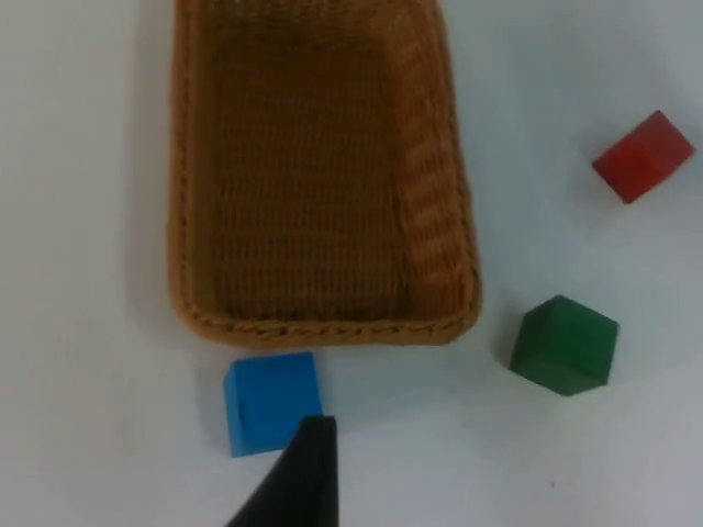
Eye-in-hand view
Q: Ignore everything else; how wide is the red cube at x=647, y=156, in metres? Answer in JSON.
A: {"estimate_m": 0.047}
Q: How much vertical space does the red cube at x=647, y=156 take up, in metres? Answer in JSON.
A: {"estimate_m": 0.050}
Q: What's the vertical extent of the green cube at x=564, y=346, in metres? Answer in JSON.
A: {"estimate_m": 0.049}
